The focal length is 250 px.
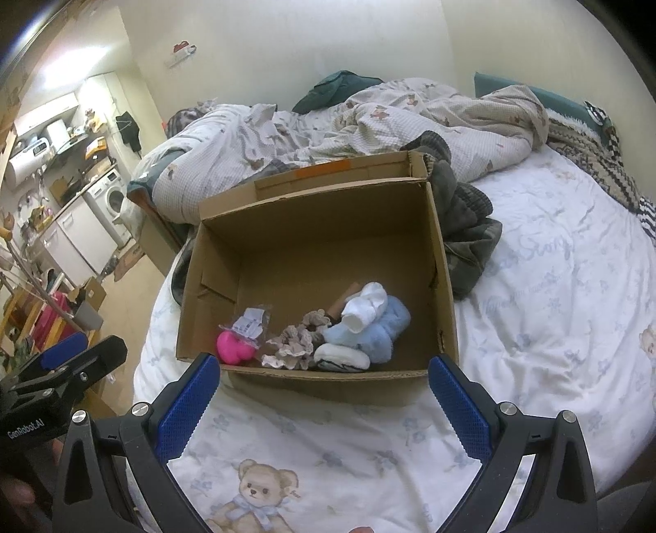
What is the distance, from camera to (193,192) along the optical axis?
492 mm

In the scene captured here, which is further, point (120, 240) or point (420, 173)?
point (120, 240)

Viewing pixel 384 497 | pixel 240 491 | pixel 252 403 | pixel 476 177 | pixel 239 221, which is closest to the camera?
pixel 384 497

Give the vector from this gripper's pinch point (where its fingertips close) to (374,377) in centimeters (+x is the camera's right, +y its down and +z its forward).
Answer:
(3.6, 3.6, 5.5)

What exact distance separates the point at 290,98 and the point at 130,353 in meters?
1.793

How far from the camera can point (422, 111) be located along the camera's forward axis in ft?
2.242

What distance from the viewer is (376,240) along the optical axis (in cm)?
33.0

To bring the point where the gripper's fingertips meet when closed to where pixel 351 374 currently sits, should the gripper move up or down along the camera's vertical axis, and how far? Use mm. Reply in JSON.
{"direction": "down", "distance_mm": 38}

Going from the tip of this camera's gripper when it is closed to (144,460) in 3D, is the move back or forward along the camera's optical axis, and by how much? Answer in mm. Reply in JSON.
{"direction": "back", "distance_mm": 89}

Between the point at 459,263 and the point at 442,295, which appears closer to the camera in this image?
the point at 442,295

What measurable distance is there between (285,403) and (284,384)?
0.025 m

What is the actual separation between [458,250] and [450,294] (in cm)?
12.5

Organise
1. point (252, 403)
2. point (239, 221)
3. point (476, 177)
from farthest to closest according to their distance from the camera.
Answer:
point (476, 177)
point (239, 221)
point (252, 403)

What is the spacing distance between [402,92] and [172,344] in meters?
1.138

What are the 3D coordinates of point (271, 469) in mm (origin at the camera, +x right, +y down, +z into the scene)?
(-59, 199, 214)

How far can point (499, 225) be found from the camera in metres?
0.293

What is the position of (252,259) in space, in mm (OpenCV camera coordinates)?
(-114, -38, 381)

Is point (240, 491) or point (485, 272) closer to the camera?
point (240, 491)

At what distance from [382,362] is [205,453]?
243 millimetres

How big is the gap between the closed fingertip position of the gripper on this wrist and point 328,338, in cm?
12.7

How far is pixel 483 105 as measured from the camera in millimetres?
524

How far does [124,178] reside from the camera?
2.123m

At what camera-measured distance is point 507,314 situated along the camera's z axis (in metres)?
0.258

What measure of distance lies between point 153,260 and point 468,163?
1223 mm

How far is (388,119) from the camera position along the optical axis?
1.453ft

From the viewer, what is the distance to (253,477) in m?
0.208

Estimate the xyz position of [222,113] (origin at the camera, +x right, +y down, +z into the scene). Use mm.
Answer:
(-491, -813, 924)
